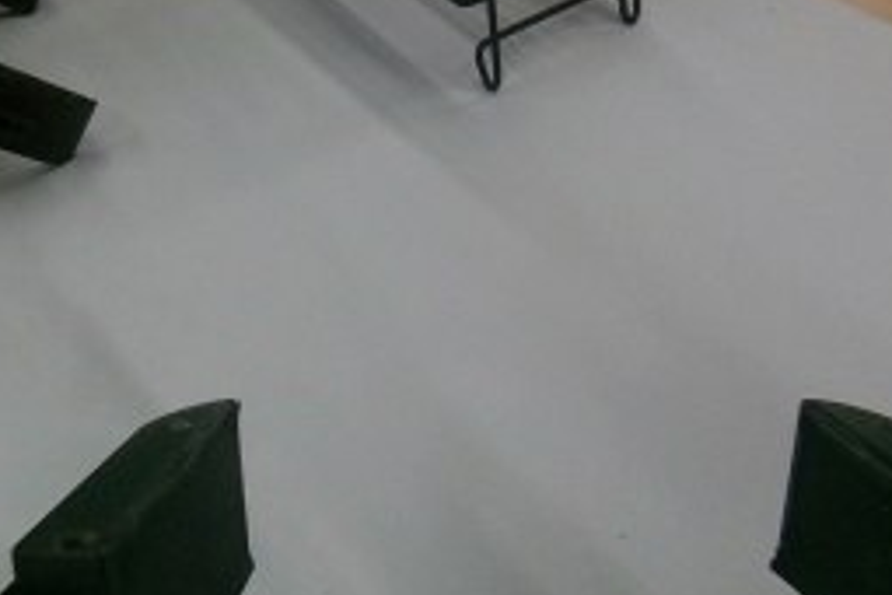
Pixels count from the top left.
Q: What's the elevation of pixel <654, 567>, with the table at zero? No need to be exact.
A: 0.00 metres
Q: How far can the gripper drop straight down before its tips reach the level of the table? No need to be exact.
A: 0.06 metres
